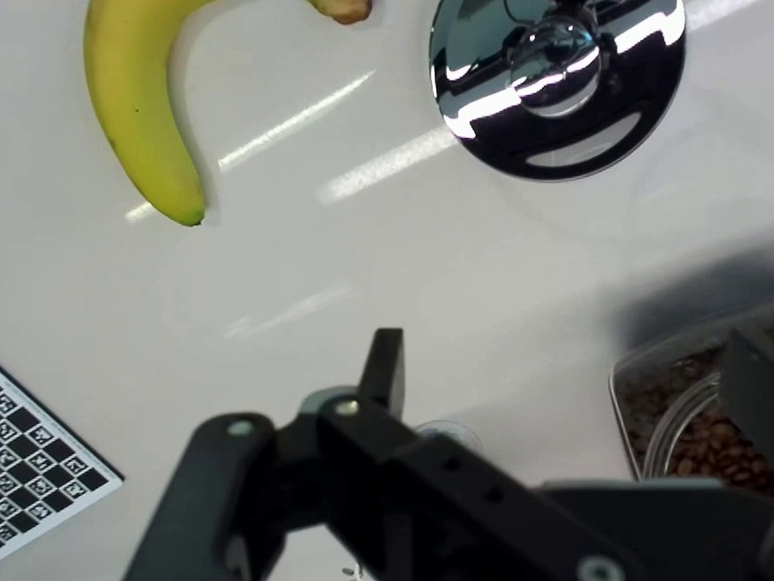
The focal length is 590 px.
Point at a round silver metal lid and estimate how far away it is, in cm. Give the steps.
Location: (558, 71)
Opposite edges: (433, 89), (676, 89)
Apparent size = 676 - 433 = 243 px
Real size ≈ 12.9 cm
Distance from the camera = focal length × real size / apparent size = 590 × 12.9 / 243 = 31.3 cm
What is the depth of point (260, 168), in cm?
36.9
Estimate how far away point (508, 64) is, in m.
0.315
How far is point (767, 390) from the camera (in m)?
0.137
